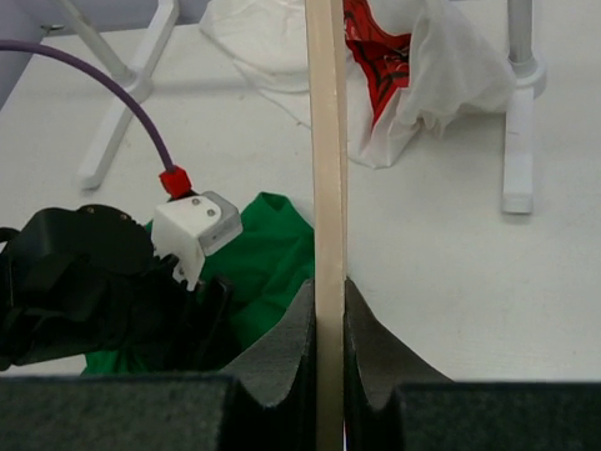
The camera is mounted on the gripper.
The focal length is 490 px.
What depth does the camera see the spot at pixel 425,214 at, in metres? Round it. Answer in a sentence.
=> The spot at pixel 425,214 appears at a camera distance of 0.53 m.
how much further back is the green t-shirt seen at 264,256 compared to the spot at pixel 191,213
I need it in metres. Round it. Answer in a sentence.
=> Seen from the camera, the green t-shirt seen at 264,256 lies further off than the spot at pixel 191,213 by about 0.13 m.
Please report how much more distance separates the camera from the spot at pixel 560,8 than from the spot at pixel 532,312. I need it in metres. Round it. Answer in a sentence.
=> The additional distance from the camera to the spot at pixel 560,8, beyond the spot at pixel 532,312, is 0.15 m.
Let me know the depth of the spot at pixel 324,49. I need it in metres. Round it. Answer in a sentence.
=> The camera sees the spot at pixel 324,49 at a depth of 0.12 m.
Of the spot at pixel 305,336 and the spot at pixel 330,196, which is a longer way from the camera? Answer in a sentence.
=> Given the spot at pixel 305,336 and the spot at pixel 330,196, the farther one from the lens is the spot at pixel 330,196.
